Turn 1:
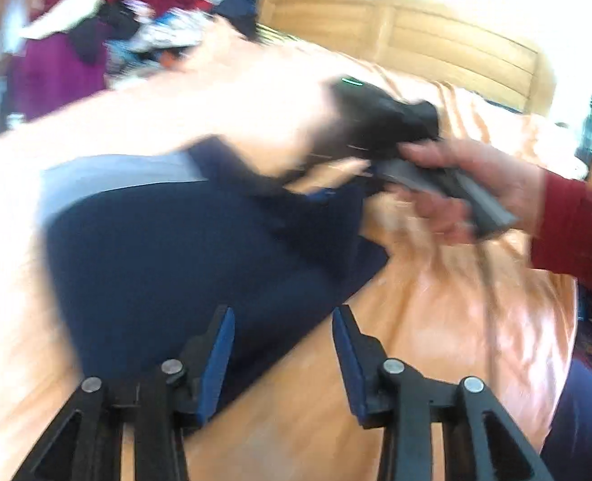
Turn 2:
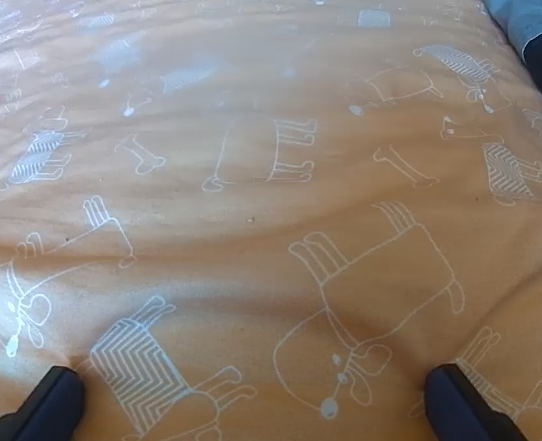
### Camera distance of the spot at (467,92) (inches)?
Measured from the camera, the spot at (467,92) is 7.1 inches away.

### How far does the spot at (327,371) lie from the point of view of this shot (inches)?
Measured from the camera, the spot at (327,371) is 3.9 inches away.

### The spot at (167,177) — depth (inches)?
From the viewpoint of this photo, the spot at (167,177) is 5.7 inches away.

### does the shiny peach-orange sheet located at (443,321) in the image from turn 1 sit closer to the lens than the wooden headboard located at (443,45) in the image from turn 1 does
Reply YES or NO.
YES

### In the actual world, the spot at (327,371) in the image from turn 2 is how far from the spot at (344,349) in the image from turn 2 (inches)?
Measured in 3D, the distance from the spot at (327,371) in the image from turn 2 to the spot at (344,349) in the image from turn 2 is 0.3 inches.

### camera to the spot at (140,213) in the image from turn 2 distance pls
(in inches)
From the lens, the spot at (140,213) in the image from turn 2 is about 5.3 inches away.

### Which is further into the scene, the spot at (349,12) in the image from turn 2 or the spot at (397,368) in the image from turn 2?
In terms of distance to the camera, between the spot at (349,12) in the image from turn 2 and the spot at (397,368) in the image from turn 2 the larger belongs to the spot at (349,12) in the image from turn 2.

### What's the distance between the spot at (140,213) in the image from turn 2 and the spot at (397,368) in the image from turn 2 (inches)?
The straight-line distance between the spot at (140,213) in the image from turn 2 and the spot at (397,368) in the image from turn 2 is 3.8 inches.

